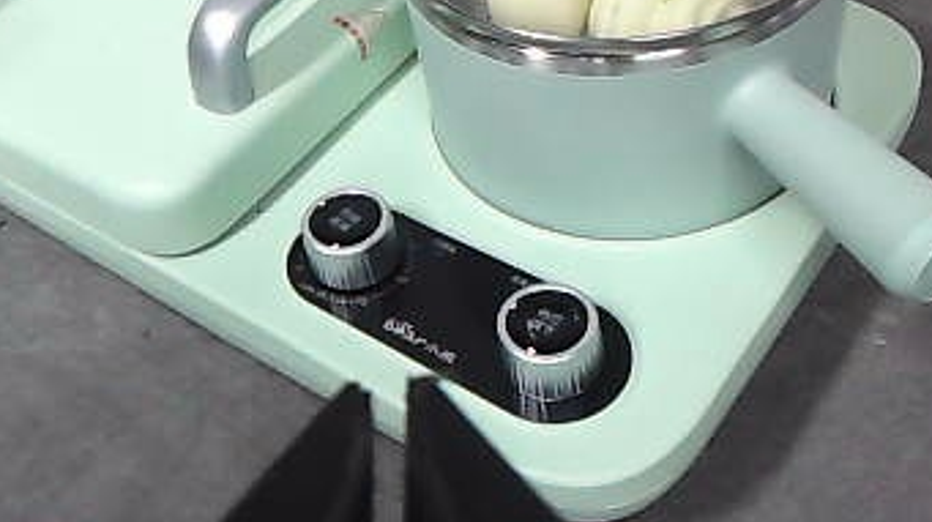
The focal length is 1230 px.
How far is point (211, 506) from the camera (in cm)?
44.6
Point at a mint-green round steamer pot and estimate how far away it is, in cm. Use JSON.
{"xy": [649, 138], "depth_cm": 39.9}
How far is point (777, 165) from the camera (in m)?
0.381
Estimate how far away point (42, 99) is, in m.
0.495
